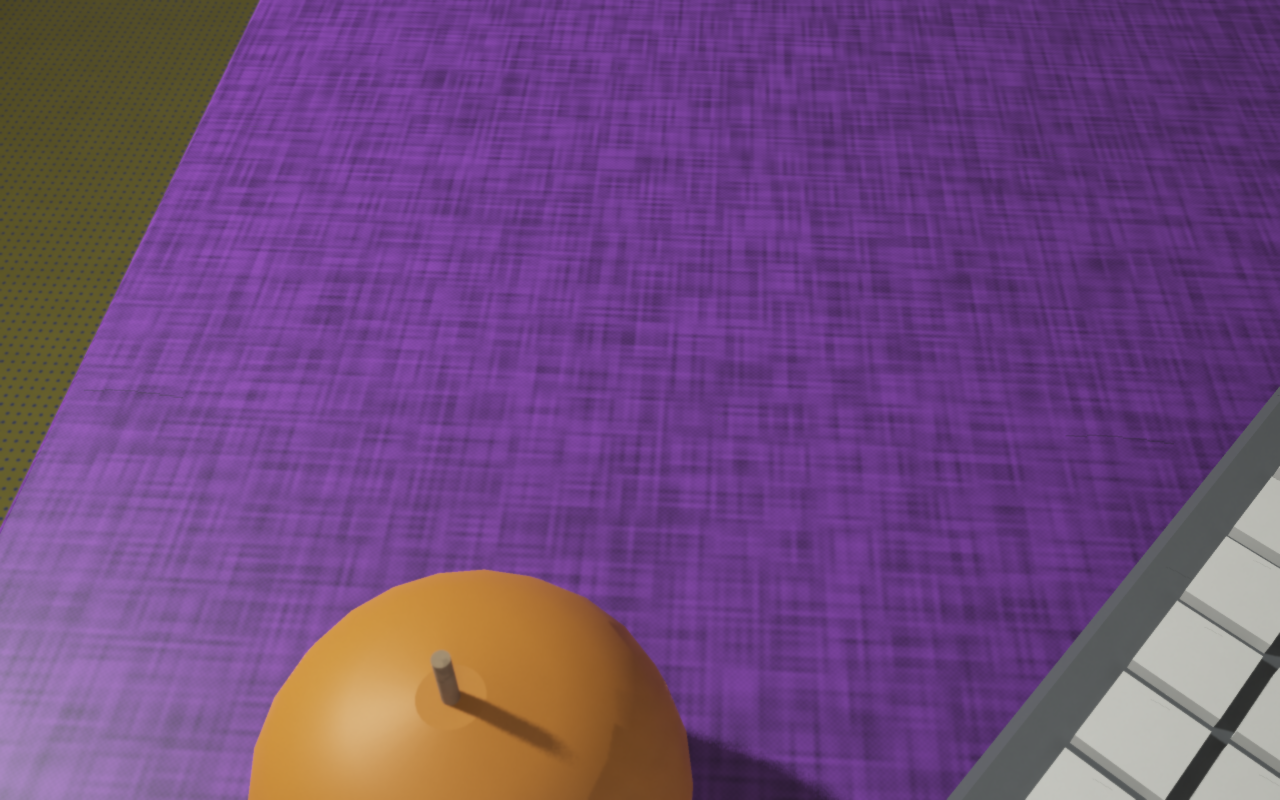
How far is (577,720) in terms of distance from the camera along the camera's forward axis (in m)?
0.157

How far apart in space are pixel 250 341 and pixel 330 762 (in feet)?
0.484

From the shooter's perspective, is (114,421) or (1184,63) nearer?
(114,421)

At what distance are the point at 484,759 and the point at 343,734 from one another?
0.063 feet

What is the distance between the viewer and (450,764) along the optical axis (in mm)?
151

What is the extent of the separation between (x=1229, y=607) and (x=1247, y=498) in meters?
0.029

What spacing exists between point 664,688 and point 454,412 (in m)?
0.107

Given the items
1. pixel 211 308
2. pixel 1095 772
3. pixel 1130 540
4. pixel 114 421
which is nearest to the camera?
pixel 1095 772

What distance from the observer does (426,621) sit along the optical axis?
165 mm

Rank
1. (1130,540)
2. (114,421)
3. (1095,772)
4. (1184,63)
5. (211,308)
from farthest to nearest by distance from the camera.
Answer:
(1184,63) > (211,308) > (114,421) > (1130,540) > (1095,772)

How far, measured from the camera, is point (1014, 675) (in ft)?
0.730

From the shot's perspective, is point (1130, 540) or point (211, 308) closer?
point (1130, 540)

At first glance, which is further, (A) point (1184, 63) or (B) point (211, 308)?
(A) point (1184, 63)

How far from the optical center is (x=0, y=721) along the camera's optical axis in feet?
0.713

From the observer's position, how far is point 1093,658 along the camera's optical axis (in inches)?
8.24

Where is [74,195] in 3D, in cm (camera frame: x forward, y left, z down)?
(160.8, 76.0, -27.5)

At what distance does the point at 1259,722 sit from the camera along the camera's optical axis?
0.198 metres

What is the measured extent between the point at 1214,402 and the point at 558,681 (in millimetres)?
178

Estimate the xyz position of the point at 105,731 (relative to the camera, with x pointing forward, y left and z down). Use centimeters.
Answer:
(21.6, 9.6, 6.0)

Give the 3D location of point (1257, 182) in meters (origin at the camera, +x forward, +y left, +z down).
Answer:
(0.314, -0.162, -0.057)

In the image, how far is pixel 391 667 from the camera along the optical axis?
15.9cm

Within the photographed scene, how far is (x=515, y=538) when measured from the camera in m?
0.243

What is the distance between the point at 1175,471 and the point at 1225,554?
0.120 ft
